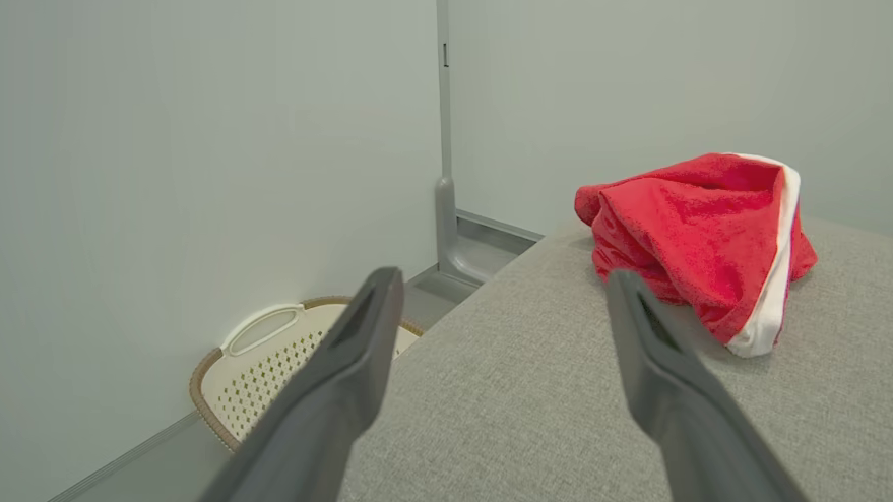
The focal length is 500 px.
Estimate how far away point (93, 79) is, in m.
0.424
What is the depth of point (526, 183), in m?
1.016
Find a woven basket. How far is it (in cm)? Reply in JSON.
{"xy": [239, 377], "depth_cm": 61.8}
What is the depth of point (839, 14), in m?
0.646
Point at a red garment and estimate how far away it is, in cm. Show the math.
Location: (695, 222)
Endpoints: (620, 181), (796, 278)
Size in pixels = √((796 − 620)² + (278 − 181)²) = 201 px
Actual size ≈ 12.8 cm
Depth = focal length × actual size / size in pixels = 500 × 12.8 / 201 = 31.8 cm
